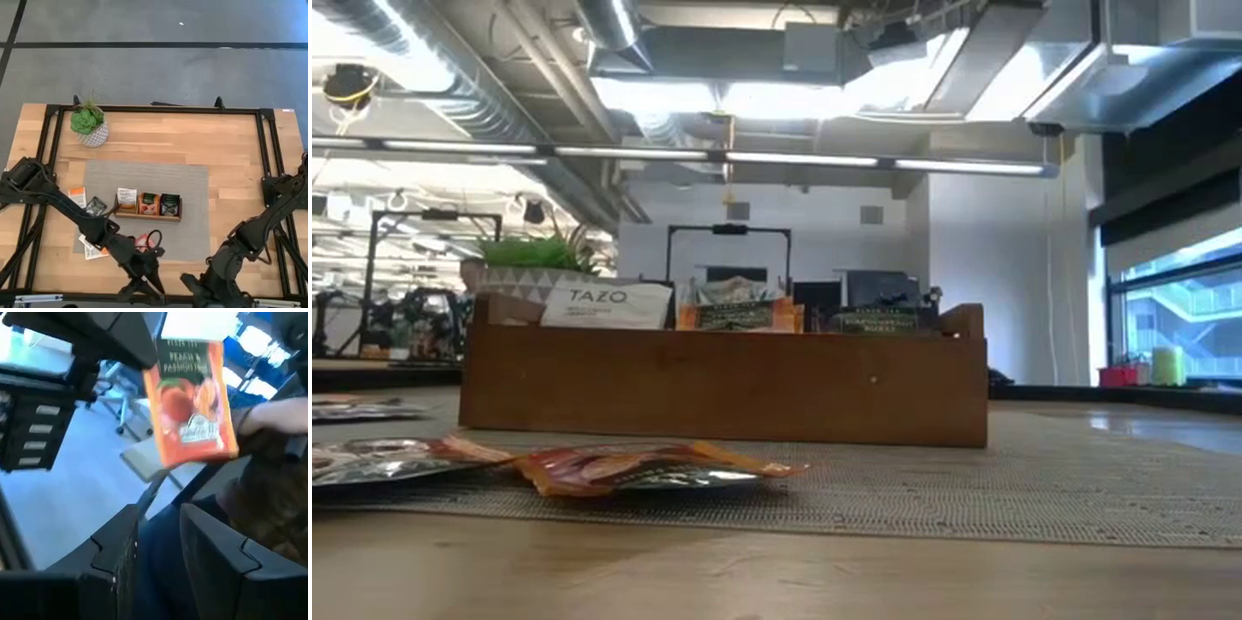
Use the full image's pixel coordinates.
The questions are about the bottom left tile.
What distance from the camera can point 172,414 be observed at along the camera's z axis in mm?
172

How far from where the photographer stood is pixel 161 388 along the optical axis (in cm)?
17.0

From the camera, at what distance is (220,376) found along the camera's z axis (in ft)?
0.606

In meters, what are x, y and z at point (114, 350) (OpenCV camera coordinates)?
(-0.022, -0.063, 0.151)

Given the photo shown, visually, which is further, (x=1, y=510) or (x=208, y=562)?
(x=1, y=510)

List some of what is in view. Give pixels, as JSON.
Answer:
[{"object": "person", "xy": [304, 497]}]

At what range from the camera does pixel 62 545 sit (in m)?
1.207

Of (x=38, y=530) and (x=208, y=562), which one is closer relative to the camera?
(x=208, y=562)

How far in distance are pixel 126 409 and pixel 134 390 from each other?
0.205 metres

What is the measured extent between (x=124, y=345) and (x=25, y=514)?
49.27 inches

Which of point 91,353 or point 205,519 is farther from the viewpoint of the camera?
point 91,353

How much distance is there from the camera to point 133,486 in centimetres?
179.8

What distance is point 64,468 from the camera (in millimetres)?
1601

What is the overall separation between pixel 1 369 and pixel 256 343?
274.7cm

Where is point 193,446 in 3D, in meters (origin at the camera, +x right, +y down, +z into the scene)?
(0.024, -0.012, 0.174)

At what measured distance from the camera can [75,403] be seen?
0.560 m

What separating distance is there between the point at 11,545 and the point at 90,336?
0.702 feet

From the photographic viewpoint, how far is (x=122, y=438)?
2.215 m
